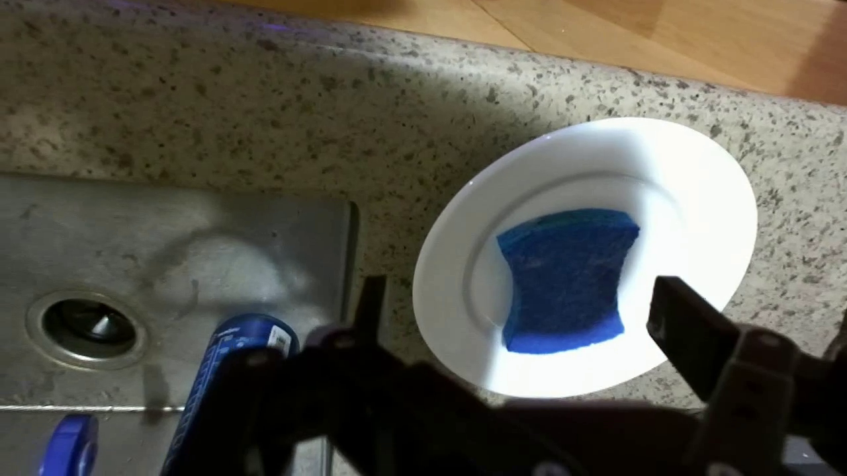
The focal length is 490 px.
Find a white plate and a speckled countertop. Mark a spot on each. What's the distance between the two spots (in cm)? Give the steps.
White plate: at (701, 199), depth: about 29.9 cm
Speckled countertop: at (218, 125), depth: about 24.3 cm
Difference across the image: about 27.5 cm
Depth difference = 29.9 - 24.3 = 5.6 cm
Straight-line distance = sqrt(difference across the image^2 + depth difference^2) = sqrt(27.5^2 + 5.6^2) = 28.1 cm
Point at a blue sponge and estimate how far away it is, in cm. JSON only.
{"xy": [566, 285], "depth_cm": 32.0}
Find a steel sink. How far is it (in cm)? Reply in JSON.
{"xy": [153, 218], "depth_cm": 44.2}
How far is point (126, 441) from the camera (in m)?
0.540
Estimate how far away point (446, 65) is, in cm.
24.1
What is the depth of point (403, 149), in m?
0.263
